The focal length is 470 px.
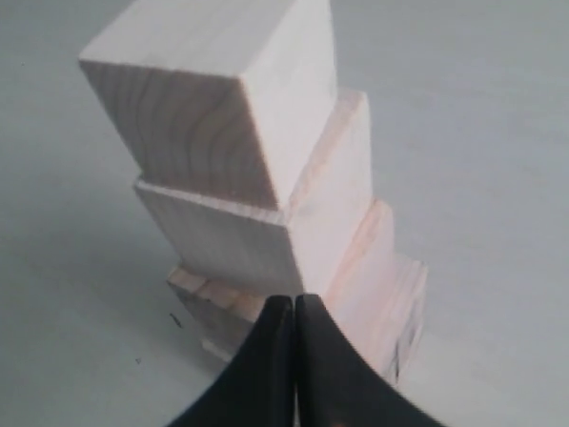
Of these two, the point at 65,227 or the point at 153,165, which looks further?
the point at 65,227

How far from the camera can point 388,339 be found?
7.88 inches

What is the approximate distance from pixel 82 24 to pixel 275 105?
612mm

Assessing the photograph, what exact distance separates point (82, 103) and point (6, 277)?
0.682 feet

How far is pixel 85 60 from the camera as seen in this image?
0.306 feet

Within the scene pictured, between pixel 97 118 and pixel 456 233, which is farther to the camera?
pixel 97 118

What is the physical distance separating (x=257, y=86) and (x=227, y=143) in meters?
0.016

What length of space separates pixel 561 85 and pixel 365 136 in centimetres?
32.6

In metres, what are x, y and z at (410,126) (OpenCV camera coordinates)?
(0.103, -0.072, 0.385)

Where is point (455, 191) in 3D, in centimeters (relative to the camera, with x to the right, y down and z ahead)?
(12.2, -1.6, 33.7)

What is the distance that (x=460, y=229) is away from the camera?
1.040 feet

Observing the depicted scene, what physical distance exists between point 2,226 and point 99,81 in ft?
1.207

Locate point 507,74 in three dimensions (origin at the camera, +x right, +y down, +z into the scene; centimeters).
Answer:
(19.0, -11.8, 40.0)

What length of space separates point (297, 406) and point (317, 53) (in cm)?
8.2

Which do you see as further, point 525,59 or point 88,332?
point 525,59

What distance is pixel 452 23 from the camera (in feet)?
1.509

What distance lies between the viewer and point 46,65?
555 mm

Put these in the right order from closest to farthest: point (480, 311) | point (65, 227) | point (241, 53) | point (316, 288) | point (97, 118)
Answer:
point (241, 53) < point (316, 288) < point (480, 311) < point (65, 227) < point (97, 118)

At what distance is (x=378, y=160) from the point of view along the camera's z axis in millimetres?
368

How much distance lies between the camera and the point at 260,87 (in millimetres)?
86

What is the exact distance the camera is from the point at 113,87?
0.317 feet

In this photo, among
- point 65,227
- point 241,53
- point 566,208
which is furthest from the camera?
point 65,227

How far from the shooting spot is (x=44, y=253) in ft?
1.232
